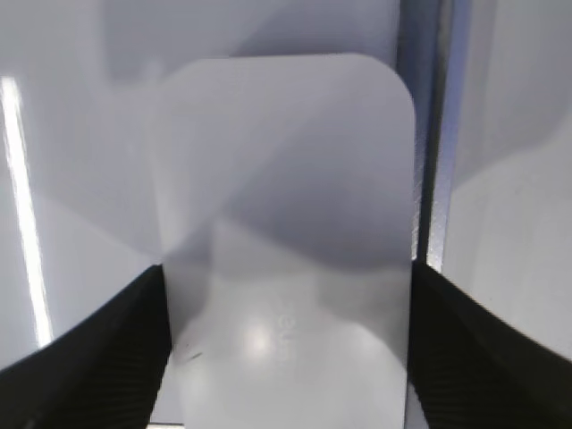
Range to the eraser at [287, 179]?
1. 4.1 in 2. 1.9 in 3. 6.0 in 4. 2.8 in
1
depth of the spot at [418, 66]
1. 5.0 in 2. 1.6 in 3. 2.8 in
1
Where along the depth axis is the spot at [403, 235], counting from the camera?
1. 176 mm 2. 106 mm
2
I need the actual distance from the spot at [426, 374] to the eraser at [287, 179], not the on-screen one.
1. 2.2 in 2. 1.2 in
1
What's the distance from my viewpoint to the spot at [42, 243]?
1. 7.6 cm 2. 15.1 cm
2
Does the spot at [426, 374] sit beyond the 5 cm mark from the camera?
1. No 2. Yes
2
